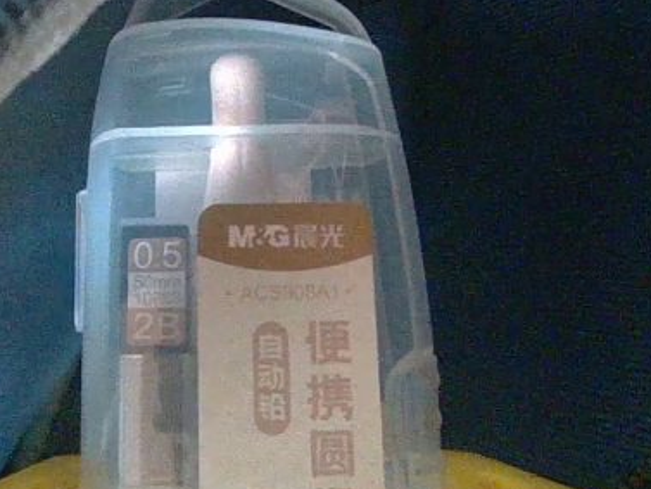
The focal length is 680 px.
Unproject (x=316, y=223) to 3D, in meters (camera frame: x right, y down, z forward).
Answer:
(-0.001, -0.002, 0.082)

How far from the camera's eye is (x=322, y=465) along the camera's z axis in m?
0.075

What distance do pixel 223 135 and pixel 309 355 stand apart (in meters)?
0.029

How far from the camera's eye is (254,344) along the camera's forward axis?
7.8 centimetres

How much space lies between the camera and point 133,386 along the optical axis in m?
0.075

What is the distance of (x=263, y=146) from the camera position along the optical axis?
0.280 ft

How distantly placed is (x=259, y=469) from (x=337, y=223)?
1.16 inches

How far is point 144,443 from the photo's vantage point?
73 millimetres

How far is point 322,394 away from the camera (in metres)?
0.077

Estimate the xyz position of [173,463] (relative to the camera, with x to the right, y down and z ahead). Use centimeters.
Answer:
(-1.7, 2.4, 7.3)

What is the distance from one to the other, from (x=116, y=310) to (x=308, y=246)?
2.4 cm

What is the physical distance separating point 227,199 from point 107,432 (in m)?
0.030

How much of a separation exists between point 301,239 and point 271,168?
10mm

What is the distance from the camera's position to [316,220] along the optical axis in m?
0.082

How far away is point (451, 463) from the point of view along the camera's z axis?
0.290 feet

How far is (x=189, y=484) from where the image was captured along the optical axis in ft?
0.238

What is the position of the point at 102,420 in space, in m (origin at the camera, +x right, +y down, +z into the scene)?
(-0.025, 0.020, 0.073)

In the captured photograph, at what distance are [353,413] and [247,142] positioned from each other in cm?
3.5
